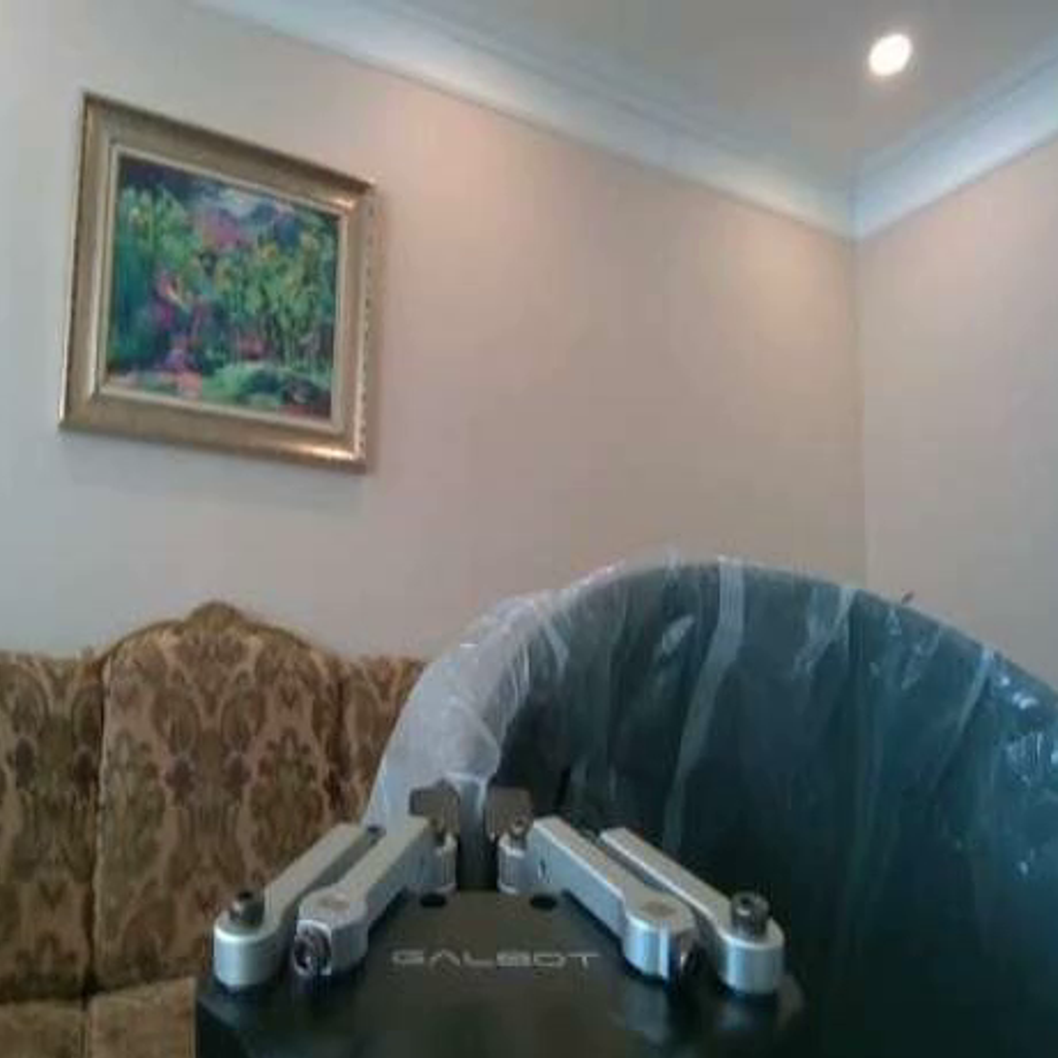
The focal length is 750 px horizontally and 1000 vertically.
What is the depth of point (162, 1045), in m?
1.17
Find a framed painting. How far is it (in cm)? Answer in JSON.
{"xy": [221, 263], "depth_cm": 200.4}
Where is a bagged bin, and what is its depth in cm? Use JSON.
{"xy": [946, 833], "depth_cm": 26.9}
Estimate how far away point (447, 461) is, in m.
2.26
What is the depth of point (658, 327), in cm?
266.2
